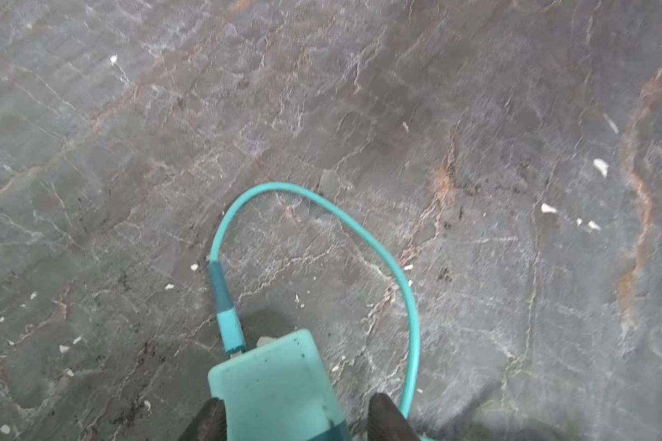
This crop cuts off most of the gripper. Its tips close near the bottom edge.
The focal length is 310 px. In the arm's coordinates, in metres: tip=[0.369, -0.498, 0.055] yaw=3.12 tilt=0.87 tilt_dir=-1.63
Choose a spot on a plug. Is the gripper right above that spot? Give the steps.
Plug: at (277, 409)
Where the gripper would land: (294, 416)
Offset right in the image ≈ -0.006 m
Offset up in the image ≈ 0.002 m
Image right, in the arm's axes = (cos(yaw), sin(yaw)) = (cos(3.12), sin(3.12)) = (-1.000, 0.022)
Image up, in the arm's axes = (-sin(yaw), cos(yaw)) = (-0.022, -1.000)
Move = offset right × image right + offset up × image up = -0.006 × (-1.000, 0.022) + 0.002 × (-0.022, -1.000) = (0.006, -0.002) m
New position = tip + move = (0.369, -0.498) + (0.006, -0.002) = (0.375, -0.500) m
Distance to move = √(0.006² + (-0.002)²) = 0.006 m
Lined up (within 0.02 m)? 0.006 < 0.02, so yes
